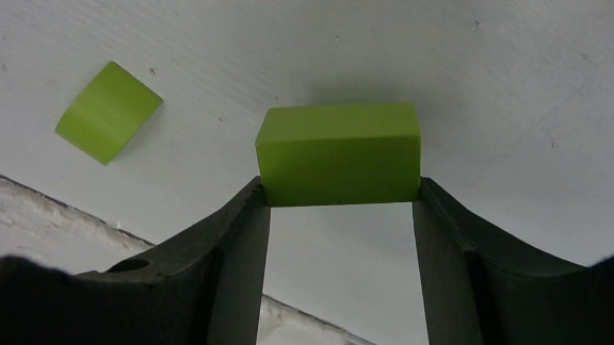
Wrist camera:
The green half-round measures 2.6 centimeters across.
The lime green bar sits 13.2 centimeters from the camera.
